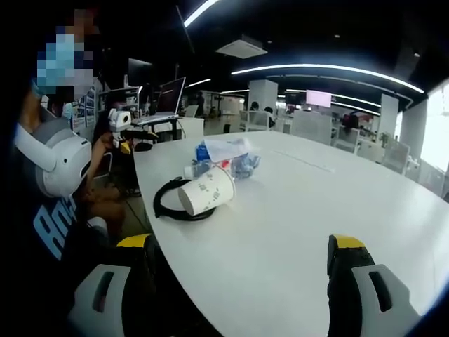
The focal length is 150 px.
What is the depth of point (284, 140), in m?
0.963
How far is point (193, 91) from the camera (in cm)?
498.2
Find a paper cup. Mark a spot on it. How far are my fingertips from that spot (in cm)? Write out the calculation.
Where the fingertips would meet: pixel (250, 232), depth ≈ 12.8 cm
Paper cup: pixel (212, 189), depth ≈ 24.3 cm
Ahead = object depth − fingertip depth = 24.3 − 12.8 = 11.5 cm
Right of the fingertips ≈ -5.3 cm
Down from the fingertips ≈ -2.5 cm
Straight-line distance = √(ahead² + right² + down²) = √(11.5² + (-5.3)² + (-2.5)²) = 12.9 cm
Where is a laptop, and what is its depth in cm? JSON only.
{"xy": [170, 94], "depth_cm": 82.0}
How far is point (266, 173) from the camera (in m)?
0.456
